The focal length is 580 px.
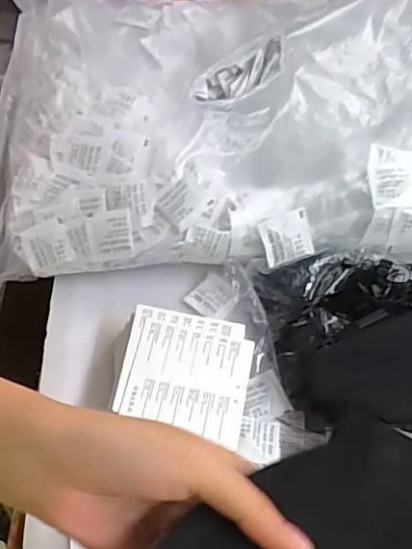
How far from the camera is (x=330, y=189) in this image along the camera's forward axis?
548 mm

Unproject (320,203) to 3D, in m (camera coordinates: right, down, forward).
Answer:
(0.097, -0.058, 0.542)

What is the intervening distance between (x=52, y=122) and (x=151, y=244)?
0.150m

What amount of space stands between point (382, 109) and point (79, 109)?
286 mm

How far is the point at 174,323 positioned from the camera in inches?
18.59

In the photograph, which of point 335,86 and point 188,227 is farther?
point 335,86

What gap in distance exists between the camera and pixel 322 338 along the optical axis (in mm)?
489

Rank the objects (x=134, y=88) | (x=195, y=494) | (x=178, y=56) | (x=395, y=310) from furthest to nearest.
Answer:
1. (x=178, y=56)
2. (x=134, y=88)
3. (x=395, y=310)
4. (x=195, y=494)

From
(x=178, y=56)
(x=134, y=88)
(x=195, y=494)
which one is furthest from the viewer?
(x=178, y=56)

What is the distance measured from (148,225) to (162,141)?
0.086 meters

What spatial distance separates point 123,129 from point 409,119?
26.8 cm

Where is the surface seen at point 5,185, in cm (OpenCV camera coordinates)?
(-19.1, -8.3, 56.0)

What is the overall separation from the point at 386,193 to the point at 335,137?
7.4 cm

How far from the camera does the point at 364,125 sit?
598mm

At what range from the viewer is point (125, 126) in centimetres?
53.6

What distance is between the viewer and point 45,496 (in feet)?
0.750

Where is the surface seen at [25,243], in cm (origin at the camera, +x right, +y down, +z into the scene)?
(-16.0, -2.6, 51.5)

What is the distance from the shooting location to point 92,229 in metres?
0.509

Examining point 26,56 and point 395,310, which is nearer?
point 395,310

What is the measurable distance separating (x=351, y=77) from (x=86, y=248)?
0.323 meters

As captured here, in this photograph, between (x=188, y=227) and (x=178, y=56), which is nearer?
(x=188, y=227)

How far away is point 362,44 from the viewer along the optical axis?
0.664 meters

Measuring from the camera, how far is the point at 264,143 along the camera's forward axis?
1.848 ft
